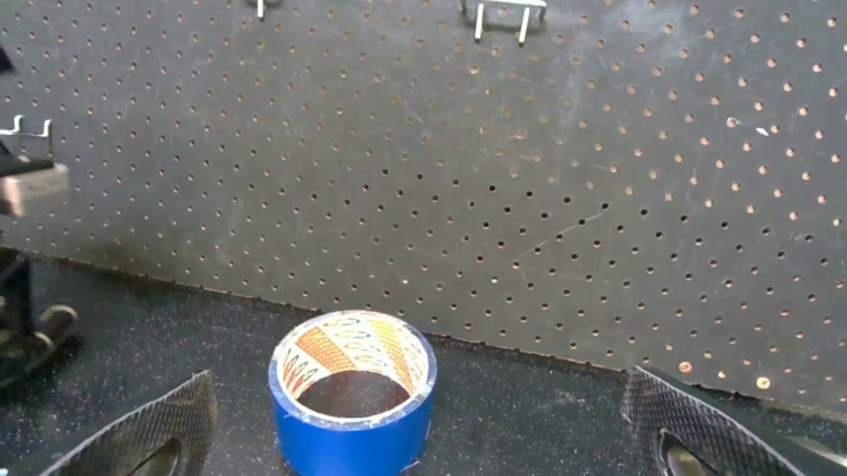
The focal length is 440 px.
the blue tape roll at (352, 389) target offset from the jaw tips: Left 47 millimeters; down 146 millimeters; forward 130 millimeters
